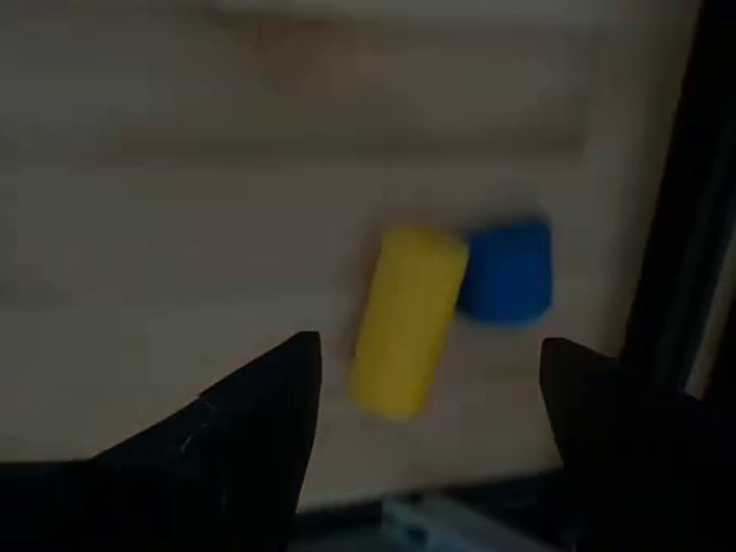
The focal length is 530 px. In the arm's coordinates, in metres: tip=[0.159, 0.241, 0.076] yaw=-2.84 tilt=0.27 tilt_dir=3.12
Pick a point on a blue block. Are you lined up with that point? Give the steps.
Blue block: at (506, 286)
Spot straight below the gripper: (355, 214)
Gap right in the picture ≈ 0.051 m
Gap up in the picture ≈ -0.025 m
Picture right, in the arm's axes = (cos(yaw), sin(yaw)) = (cos(-2.84), sin(-2.84)) = (-0.955, -0.297)
Picture up, in the arm's axes = (-sin(yaw), cos(yaw)) = (0.297, -0.955)
Move = gap right × picture right + gap up × picture up = 0.051 × (-0.955, -0.297) + (-0.025) × (0.297, -0.955) = (-0.056, 0.009) m
New position = tip + move = (0.159, 0.241) + (-0.056, 0.009) = (0.103, 0.250) m
Distance to move = √((-0.056)² + 0.009²) = 0.057 m
Lined up (within 0.02 m)? 0.057 ≥ 0.02, so no
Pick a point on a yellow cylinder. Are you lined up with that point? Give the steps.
Yellow cylinder: at (423, 258)
Spot straight below the gripper: (355, 214)
Gap right in the picture ≈ 0.018 m
Gap up in the picture ≈ -0.009 m
Picture right, in the arm's axes = (cos(yaw), sin(yaw)) = (cos(-2.84), sin(-2.84)) = (-0.955, -0.297)
Picture up, in the arm's axes = (-sin(yaw), cos(yaw)) = (0.297, -0.955)
Move = gap right × picture right + gap up × picture up = 0.018 × (-0.955, -0.297) + (-0.009) × (0.297, -0.955) = (-0.020, 0.003) m
New position = tip + move = (0.159, 0.241) + (-0.020, 0.003) = (0.139, 0.244) m
Distance to move = √((-0.020)² + 0.003²) = 0.02022 m
Lined up (within 0.02 m)? 0.02022 ≥ 0.02, so no
